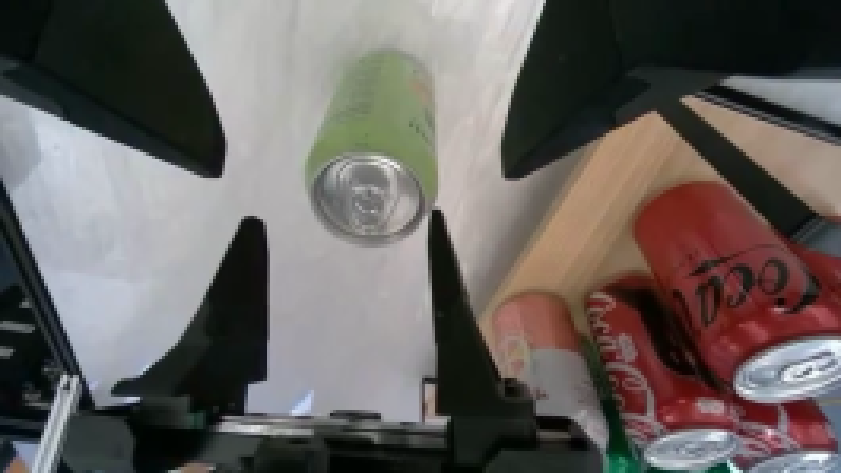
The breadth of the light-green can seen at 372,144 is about 6 centimetres.
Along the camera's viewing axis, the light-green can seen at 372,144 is 18 centimetres out.
